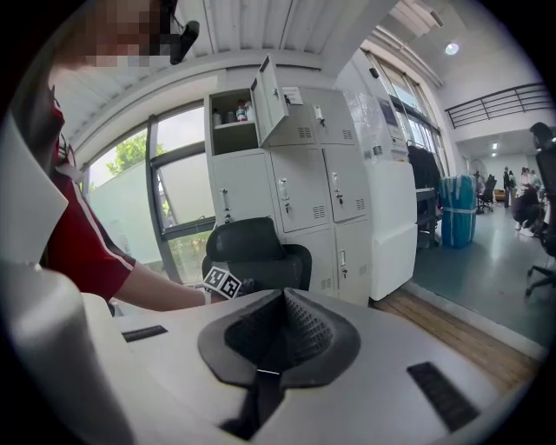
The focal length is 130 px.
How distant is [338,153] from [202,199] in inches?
52.21

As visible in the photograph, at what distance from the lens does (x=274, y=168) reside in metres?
0.622

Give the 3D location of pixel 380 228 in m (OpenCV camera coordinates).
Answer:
(0.656, 0.018, 0.726)

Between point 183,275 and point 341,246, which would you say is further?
point 183,275

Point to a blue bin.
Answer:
[459,209]

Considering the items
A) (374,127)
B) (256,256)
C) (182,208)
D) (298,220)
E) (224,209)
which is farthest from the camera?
(182,208)

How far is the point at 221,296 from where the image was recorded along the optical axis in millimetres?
293

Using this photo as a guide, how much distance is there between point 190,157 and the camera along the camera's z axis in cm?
120.1

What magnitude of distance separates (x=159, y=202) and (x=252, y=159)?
134.7 centimetres

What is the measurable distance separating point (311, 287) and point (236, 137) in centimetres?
102.6

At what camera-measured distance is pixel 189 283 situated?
1.340 metres

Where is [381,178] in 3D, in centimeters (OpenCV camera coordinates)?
(64.7, -29.5, 68.1)

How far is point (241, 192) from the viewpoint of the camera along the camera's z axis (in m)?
0.611

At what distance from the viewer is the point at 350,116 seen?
0.656m

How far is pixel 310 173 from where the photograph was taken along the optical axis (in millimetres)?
655

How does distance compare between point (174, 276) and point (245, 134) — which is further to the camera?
point (174, 276)

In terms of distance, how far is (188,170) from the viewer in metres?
1.217

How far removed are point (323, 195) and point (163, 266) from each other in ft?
5.776
